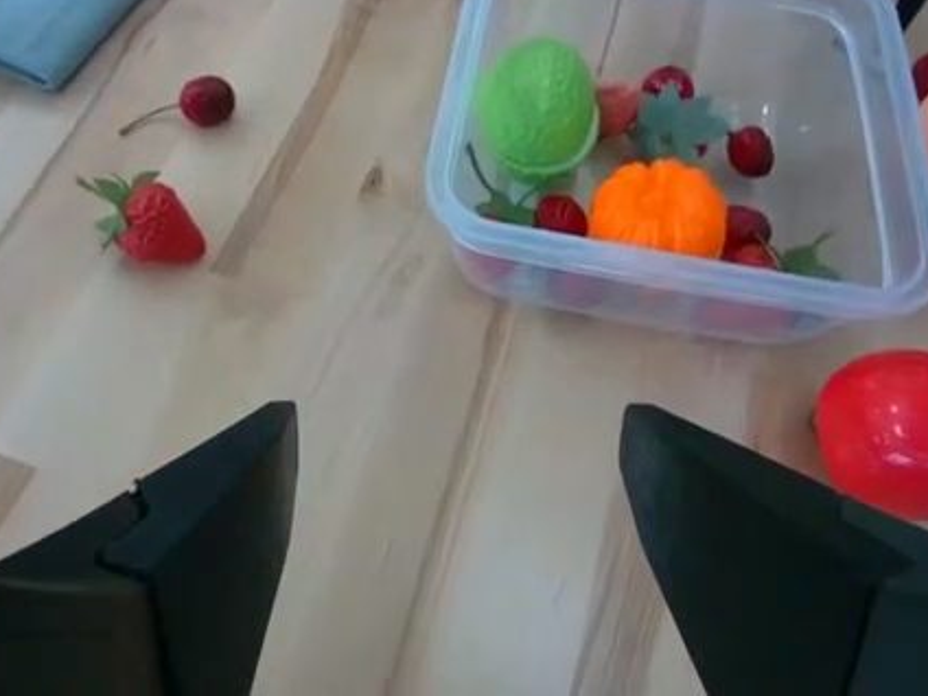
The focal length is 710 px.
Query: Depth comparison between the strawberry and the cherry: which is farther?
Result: The cherry is further away.
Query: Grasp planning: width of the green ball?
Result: Something like 6 centimeters.
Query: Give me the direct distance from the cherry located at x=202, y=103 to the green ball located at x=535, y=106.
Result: Just about 15 centimeters.
